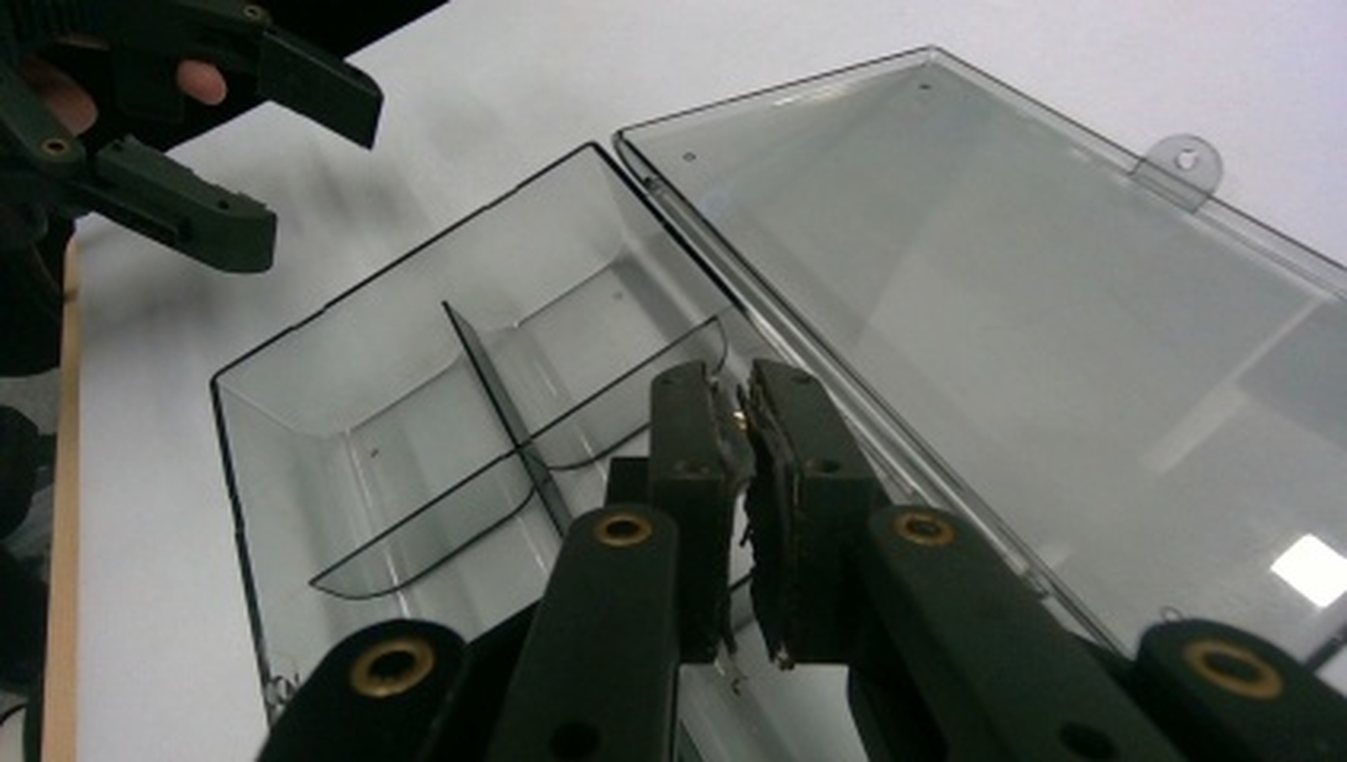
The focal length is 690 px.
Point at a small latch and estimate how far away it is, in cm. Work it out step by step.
Pixel: (1177, 169)
Opposite edges: (1152, 150), (1216, 187)
Span in pixels = √((1216 − 1152)² + (187 − 150)²) = 74 px
True span ≈ 1.9 cm
Distance from the camera = focal length × true span ÷ span in pixels = 690 × 1.9 ÷ 74 = 17.7 cm
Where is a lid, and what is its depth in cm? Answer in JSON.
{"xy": [1069, 334], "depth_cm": 17.3}
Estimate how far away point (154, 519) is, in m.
0.222
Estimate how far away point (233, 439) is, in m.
0.169
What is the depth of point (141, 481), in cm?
23.3
